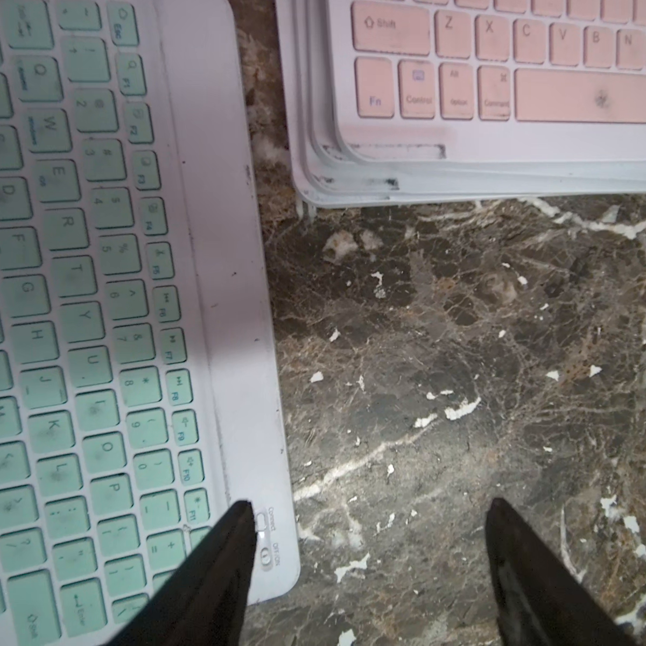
| axial distance tip to the mint-green keypad at x=4, y=458 | 1.6 in. |
| the mint-green keypad at x=4, y=458 sideways distance from gripper | Left by 5.6 in. |
